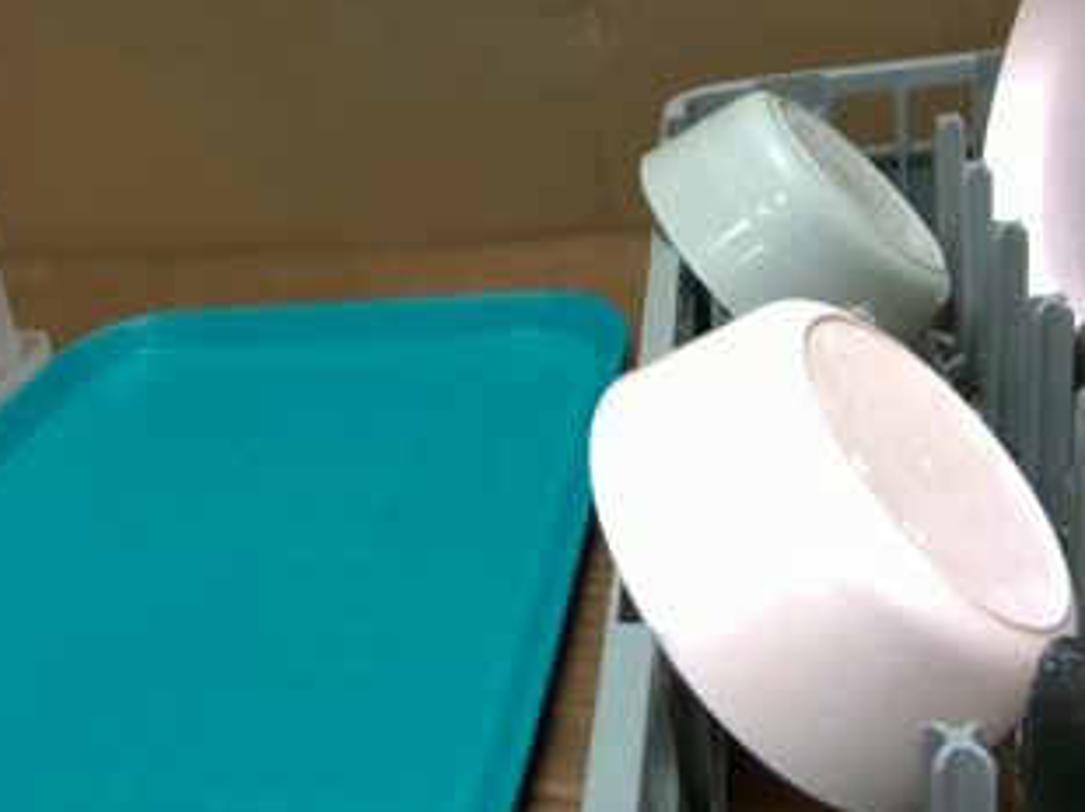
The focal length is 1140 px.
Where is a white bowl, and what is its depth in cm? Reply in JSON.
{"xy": [820, 516], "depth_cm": 21.8}
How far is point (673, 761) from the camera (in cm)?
21.4
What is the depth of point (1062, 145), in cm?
43.0
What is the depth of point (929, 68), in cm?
50.1
